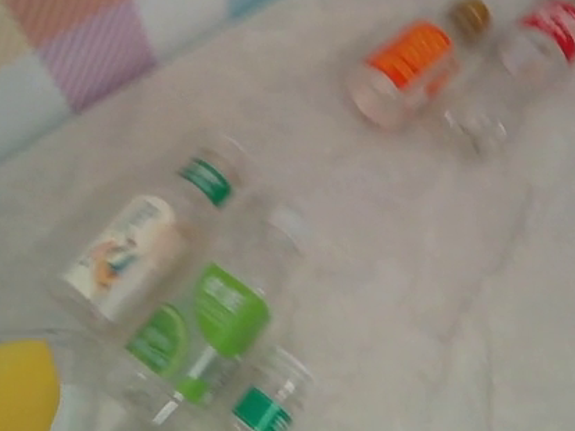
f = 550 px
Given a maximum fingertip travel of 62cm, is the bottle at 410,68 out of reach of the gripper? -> No
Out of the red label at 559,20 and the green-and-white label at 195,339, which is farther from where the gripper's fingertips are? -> The red label
